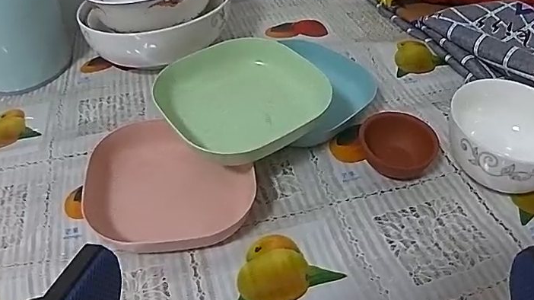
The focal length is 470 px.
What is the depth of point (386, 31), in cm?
62.6
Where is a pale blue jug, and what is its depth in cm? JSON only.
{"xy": [17, 31], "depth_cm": 46.0}
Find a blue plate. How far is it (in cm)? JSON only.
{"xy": [355, 86], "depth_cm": 48.9}
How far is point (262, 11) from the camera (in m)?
0.662
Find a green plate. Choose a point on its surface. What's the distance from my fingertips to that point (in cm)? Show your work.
Where the fingertips would meet: pixel (315, 239), depth: about 13.1 cm
Green plate: pixel (237, 100), depth: about 42.5 cm
Ahead = object depth - fingertip depth = 42.5 - 13.1 = 29.4 cm
Right of the fingertips: about -7.1 cm
Down from the fingertips: about -5.0 cm
Distance = sqrt(ahead^2 + right^2 + down^2) = sqrt(29.4^2 + (-7.1)^2 + (-5.0)^2) = 30.7 cm
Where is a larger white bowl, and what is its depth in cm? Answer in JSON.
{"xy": [512, 134], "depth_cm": 43.1}
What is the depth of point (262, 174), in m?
0.405
